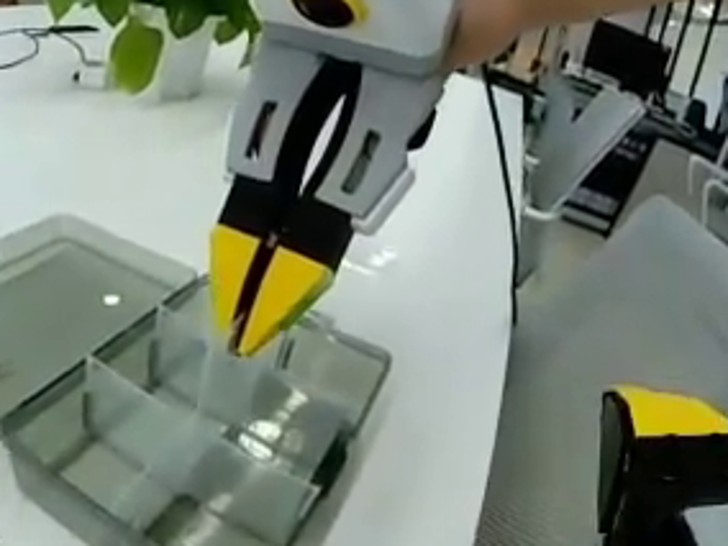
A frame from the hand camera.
Input: Guess how far the point at (352, 193) is from the lens. Answer in cm.
Output: 20.1 cm
Input: How far away does the point at (688, 111) sit from the point where this was shot in cm?
Output: 290.0 cm
Input: Between the point at (14, 401) and the box at (129, 411), how far is it in cm?
Output: 5.2 cm
Input: Which is farther from the spot the photo was taken from, the box at (129, 411) or the point at (570, 103)?
Output: the point at (570, 103)
Input: If I drew a straight line from the point at (352, 193) to the point at (167, 483), how long would it be in cm?
Output: 15.4 cm
